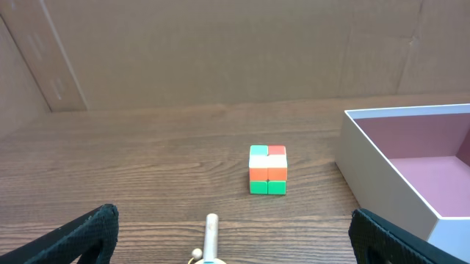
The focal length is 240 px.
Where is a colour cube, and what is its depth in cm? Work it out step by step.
Position in the image: (268, 156)
Edge pixels: (268, 146), (268, 193)
Size in the image = 193 − 146 = 47 px
Physical size ≈ 6.6 cm
Distance from the camera = focal length × physical size ÷ size in the image = 240 × 6.6 ÷ 47 = 33.7 cm
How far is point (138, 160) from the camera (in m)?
0.421
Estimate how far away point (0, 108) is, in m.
0.531
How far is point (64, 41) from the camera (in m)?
0.537
